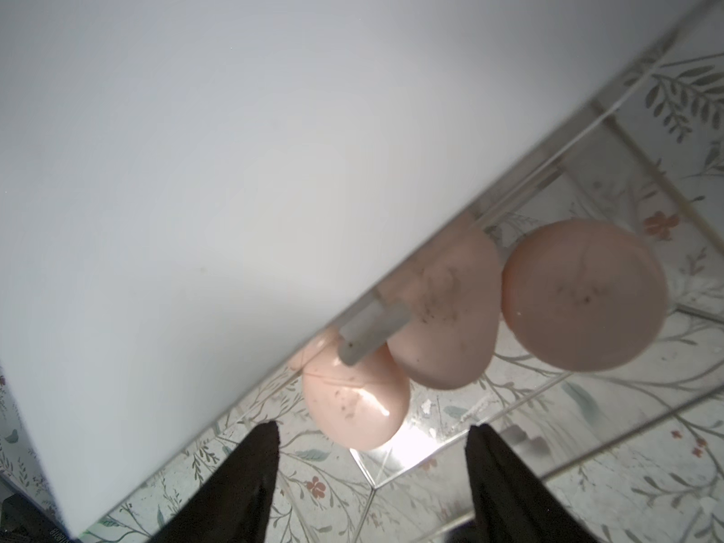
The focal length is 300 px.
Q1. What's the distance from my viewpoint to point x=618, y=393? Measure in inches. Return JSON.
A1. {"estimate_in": 6.1}

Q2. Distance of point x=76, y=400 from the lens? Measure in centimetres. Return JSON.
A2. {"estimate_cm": 7.4}

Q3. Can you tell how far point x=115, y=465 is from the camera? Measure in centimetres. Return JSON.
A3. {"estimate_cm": 7.0}

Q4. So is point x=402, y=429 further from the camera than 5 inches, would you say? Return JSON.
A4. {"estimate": true}

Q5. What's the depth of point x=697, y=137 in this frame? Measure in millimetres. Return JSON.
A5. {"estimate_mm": 137}

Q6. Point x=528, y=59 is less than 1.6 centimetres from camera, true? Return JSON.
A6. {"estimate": false}

